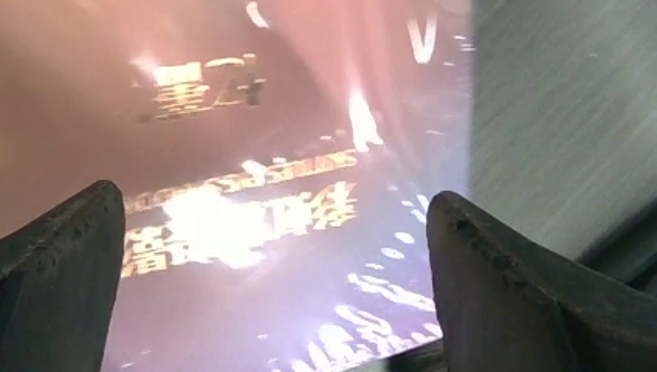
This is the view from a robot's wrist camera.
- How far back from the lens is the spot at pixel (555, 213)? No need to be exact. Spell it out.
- Two hundred sixty millimetres
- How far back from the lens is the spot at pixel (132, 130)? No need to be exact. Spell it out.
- One hundred sixty-seven millimetres
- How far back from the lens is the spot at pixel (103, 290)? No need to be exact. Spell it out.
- One hundred twenty-nine millimetres
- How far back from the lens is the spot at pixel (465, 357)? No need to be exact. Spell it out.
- One hundred twenty-one millimetres
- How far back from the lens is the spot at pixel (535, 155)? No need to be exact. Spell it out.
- Two hundred forty-seven millimetres
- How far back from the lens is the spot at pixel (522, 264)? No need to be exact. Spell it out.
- One hundred millimetres
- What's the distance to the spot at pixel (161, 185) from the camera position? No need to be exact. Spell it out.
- One hundred seventy-five millimetres
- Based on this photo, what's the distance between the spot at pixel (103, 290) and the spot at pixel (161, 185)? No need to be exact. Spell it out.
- Fifty millimetres
